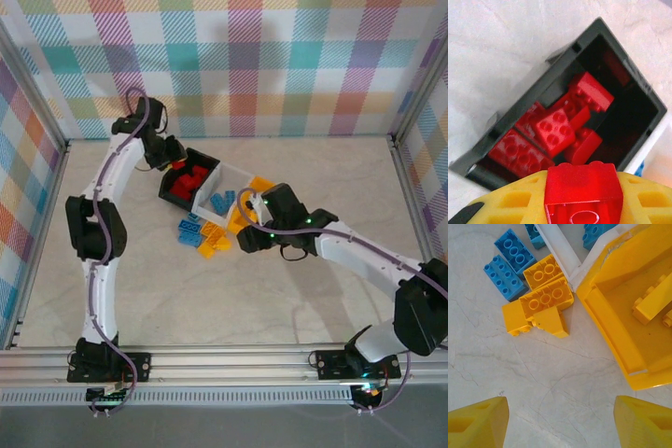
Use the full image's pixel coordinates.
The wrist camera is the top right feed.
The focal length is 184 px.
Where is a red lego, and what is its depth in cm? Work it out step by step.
Position in the image: (581, 182)
Edge pixels: (544, 192), (622, 192)
Apparent size = 622 − 544 = 78 px
True size ≈ 2.9 cm
Depth = focal length × true size / apparent size = 184 × 2.9 / 78 = 6.8 cm
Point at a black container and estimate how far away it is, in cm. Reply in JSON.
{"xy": [529, 98], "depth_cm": 13.5}
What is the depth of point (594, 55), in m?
0.188
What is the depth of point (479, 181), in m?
0.165
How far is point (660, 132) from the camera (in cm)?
19.8
